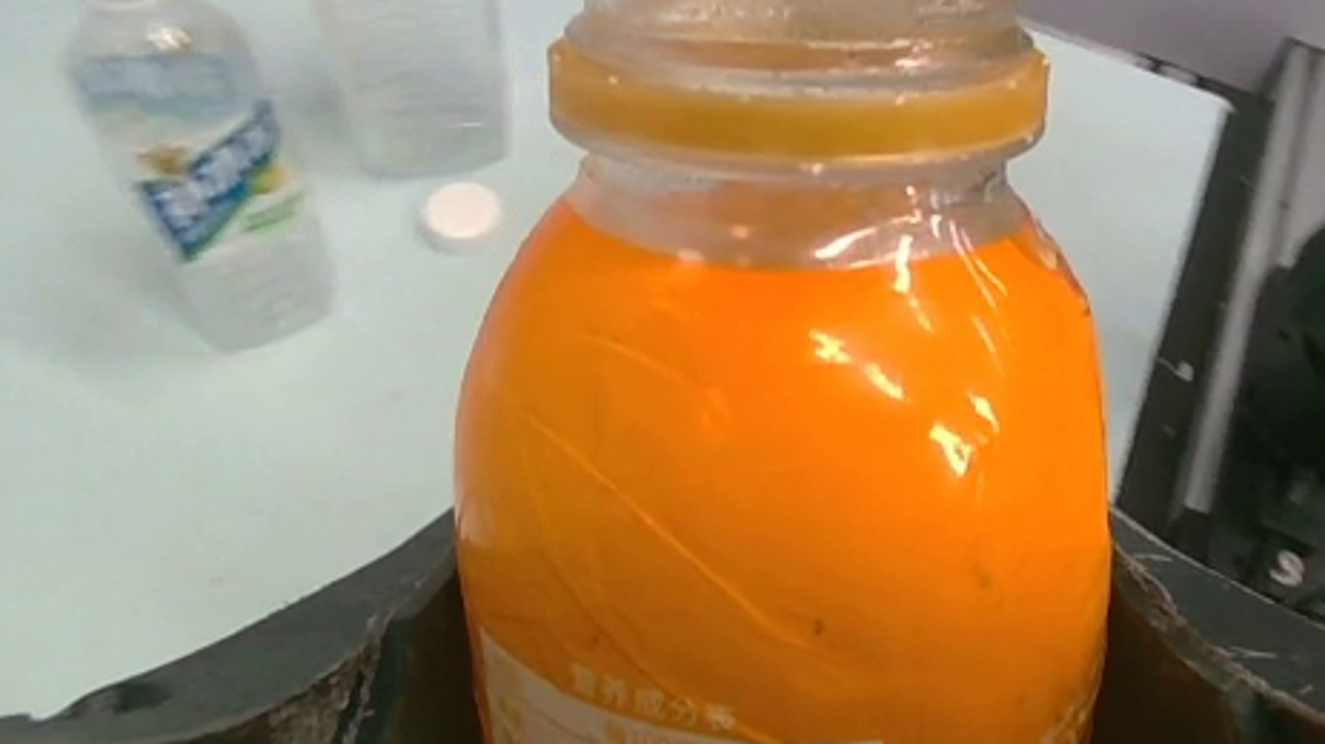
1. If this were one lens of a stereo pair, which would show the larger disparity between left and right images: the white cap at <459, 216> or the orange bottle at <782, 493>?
the orange bottle
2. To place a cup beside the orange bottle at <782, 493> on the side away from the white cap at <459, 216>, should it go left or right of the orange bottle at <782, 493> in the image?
right
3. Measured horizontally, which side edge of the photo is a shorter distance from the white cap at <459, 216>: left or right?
left
